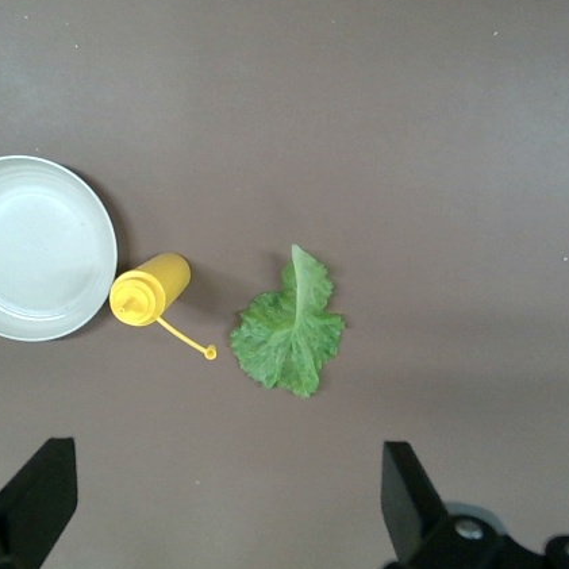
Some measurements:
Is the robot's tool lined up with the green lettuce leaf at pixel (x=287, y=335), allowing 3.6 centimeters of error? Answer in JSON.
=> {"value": false}
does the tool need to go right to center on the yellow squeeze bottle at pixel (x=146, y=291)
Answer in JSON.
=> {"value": false}
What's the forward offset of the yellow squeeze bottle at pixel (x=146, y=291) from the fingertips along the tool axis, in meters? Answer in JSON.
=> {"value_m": 0.265}
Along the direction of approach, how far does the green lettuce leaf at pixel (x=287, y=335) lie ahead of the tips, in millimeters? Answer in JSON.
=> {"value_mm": 393}
